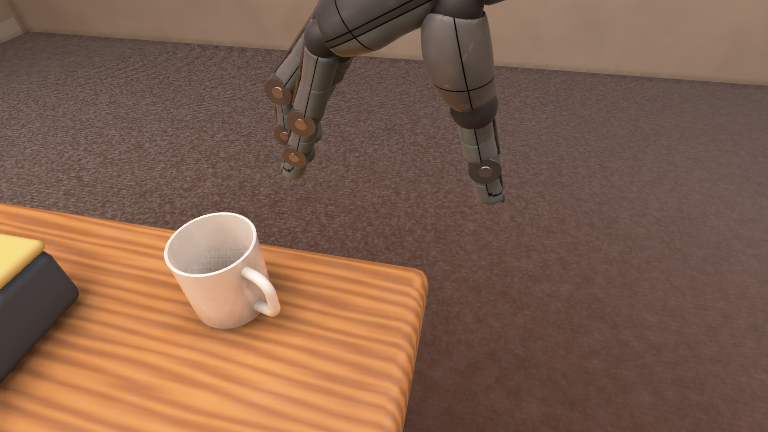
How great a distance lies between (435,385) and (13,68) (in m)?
3.536

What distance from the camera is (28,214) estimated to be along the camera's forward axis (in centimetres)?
61.3

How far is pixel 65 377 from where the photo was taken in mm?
430

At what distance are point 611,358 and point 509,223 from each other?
62.1 cm

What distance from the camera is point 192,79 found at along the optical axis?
2766 millimetres

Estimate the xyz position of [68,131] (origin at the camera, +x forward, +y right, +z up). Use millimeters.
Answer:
(2316, -1714, 459)

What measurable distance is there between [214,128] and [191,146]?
7.31 inches

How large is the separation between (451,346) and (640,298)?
68.5 cm

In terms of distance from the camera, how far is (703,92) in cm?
251.8

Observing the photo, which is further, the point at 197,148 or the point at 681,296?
the point at 197,148

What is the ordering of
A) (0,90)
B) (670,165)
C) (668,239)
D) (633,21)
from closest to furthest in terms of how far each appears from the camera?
(668,239), (670,165), (633,21), (0,90)

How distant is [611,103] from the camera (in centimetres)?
244.0

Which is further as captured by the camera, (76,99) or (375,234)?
(76,99)

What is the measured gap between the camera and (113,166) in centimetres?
206.9

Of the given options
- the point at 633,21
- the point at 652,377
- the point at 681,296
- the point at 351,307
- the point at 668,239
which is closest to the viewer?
the point at 351,307

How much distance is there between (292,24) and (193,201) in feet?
5.502

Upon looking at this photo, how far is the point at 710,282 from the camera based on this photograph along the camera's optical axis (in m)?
1.495

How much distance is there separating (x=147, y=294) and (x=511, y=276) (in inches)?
49.97

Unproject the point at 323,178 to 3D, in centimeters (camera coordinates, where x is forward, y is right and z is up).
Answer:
(197.1, -28.0, 17.3)

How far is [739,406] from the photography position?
1.181 metres

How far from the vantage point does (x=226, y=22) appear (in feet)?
10.001

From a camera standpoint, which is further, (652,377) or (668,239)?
(668,239)

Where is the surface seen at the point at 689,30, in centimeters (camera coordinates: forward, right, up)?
(246.0, 176.2, 107.0)
